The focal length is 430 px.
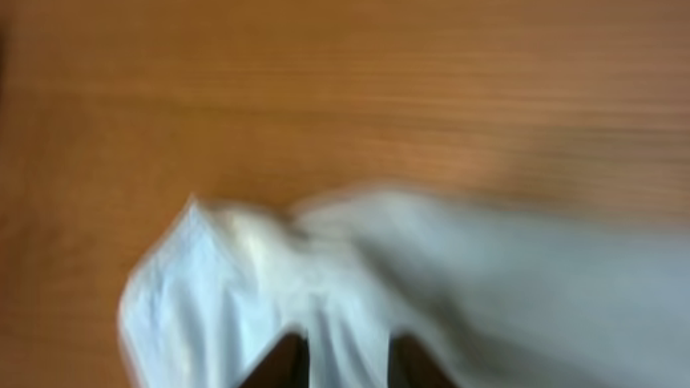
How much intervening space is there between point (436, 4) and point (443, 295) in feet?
0.425

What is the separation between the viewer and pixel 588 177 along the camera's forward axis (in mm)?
165

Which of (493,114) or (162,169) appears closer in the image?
(493,114)

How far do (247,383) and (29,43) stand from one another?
357 mm

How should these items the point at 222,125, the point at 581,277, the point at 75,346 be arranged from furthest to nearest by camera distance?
1. the point at 75,346
2. the point at 222,125
3. the point at 581,277

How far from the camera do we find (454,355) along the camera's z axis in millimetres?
180

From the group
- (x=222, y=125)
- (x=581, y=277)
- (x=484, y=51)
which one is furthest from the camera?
(x=222, y=125)

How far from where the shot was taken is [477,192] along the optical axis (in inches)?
7.13

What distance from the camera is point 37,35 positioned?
311 mm

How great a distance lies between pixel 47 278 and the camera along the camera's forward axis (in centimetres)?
28.7

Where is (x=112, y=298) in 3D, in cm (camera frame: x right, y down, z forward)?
(-14.1, 6.3, 26.2)

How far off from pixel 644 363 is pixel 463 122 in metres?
0.113

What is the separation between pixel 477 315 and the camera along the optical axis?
0.582ft

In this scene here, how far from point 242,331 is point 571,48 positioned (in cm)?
20.0

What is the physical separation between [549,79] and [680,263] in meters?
0.083

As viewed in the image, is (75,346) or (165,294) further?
(75,346)

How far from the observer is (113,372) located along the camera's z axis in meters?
0.256

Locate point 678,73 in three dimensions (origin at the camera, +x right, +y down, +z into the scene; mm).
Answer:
(122, -44, 156)

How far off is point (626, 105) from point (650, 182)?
0.030 m

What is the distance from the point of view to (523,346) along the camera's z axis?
0.170 m

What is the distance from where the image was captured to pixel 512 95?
0.585 feet

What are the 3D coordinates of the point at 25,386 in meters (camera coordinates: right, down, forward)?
(-0.213, 0.129, 0.287)

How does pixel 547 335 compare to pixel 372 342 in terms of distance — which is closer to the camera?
pixel 547 335
